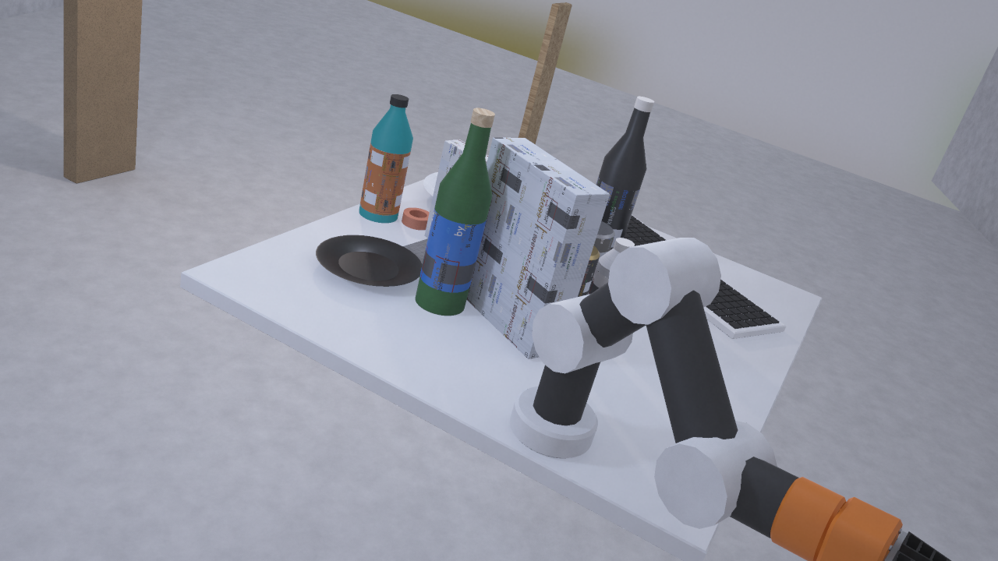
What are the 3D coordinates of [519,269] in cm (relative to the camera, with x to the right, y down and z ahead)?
(2.9, -1.5, 118.6)

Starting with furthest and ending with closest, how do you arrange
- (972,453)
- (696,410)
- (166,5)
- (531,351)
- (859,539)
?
1. (166,5)
2. (972,453)
3. (531,351)
4. (696,410)
5. (859,539)

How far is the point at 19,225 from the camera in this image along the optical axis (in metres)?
2.51

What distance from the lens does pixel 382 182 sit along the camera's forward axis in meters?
1.45

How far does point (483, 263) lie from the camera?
1.25 metres

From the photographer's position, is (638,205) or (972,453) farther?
(638,205)

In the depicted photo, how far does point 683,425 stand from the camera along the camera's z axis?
2.678ft

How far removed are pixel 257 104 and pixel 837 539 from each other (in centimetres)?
365.2

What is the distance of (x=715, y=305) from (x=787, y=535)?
0.74 metres

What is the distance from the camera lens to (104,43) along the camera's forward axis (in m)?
2.70

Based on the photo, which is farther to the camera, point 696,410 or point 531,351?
point 531,351

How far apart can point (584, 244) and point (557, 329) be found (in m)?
0.21

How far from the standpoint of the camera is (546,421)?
101.3 centimetres

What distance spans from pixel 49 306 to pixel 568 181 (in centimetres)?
166.3

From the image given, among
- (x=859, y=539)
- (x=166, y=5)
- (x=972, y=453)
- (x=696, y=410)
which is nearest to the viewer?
(x=859, y=539)

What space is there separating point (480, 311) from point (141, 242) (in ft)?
5.56

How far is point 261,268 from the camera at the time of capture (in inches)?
49.06

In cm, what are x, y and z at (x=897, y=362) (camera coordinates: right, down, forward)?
(144.6, 29.8, 308.4)

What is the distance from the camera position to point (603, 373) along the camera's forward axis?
3.967 feet

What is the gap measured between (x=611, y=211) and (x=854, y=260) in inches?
113.05

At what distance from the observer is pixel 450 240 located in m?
1.19

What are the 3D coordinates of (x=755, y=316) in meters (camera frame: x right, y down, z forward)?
(0.439, 0.062, 1.457)
